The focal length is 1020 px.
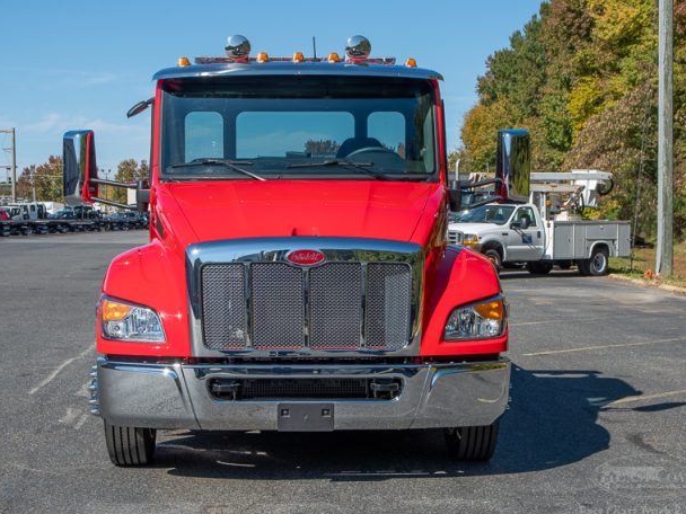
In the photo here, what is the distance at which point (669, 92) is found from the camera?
81.3ft

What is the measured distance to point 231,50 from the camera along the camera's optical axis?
285 inches

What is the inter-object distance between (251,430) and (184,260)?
995mm

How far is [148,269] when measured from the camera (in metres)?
5.74

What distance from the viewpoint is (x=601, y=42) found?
53.0 metres

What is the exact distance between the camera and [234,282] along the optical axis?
5455 mm

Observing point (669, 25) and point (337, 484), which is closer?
point (337, 484)

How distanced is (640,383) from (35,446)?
5.61m

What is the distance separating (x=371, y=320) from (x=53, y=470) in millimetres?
2196

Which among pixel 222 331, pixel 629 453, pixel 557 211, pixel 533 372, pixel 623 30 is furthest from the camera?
pixel 623 30

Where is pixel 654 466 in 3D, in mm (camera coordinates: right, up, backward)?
(1926, -1293, -6339)

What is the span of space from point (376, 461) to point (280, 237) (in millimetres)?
1755

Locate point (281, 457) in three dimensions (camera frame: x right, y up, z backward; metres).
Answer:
(-0.39, -1.29, -6.52)

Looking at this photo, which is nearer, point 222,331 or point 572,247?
point 222,331

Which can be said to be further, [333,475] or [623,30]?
[623,30]

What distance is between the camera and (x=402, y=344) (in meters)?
5.54

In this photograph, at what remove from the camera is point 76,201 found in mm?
7132

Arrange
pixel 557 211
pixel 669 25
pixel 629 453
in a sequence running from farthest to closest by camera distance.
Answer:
pixel 557 211 > pixel 669 25 > pixel 629 453

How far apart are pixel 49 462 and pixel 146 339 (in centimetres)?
137

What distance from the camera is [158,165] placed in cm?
682

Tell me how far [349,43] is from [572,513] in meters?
3.74

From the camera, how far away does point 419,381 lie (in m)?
5.51

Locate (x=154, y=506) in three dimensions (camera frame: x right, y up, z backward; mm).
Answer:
(-998, -1320, -5350)
